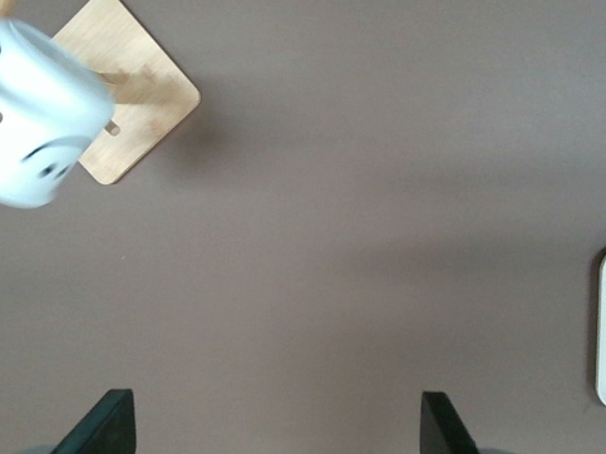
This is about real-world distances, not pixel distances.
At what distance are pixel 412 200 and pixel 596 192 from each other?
0.225 m

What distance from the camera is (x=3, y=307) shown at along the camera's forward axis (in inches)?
24.10

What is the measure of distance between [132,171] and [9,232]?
174 mm

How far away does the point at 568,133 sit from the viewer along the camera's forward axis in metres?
0.572

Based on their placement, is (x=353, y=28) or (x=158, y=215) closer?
(x=353, y=28)

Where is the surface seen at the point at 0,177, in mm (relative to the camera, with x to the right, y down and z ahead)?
(-180, -29, 289)

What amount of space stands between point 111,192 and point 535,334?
0.556 meters

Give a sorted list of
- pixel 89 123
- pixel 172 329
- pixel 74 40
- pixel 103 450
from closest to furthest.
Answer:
pixel 103 450
pixel 89 123
pixel 74 40
pixel 172 329

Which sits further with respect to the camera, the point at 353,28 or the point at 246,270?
the point at 246,270

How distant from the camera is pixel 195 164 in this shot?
58.2 cm

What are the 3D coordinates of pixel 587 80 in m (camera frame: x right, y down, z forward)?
(0.333, -0.171, 0.562)

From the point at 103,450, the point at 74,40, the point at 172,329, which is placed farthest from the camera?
the point at 172,329

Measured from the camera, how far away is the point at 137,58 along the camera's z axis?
0.554 m

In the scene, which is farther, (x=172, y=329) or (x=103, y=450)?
(x=172, y=329)

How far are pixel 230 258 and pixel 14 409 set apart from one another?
0.353 meters

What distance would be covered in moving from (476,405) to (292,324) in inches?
10.37

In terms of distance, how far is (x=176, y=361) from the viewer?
0.620m

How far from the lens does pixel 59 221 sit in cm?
59.5

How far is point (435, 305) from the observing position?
606mm

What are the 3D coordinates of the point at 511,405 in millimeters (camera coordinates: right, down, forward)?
(272, 234, 625)

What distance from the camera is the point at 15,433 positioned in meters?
0.638

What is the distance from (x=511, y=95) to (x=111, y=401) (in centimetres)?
55.9

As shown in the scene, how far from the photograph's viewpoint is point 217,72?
566 millimetres
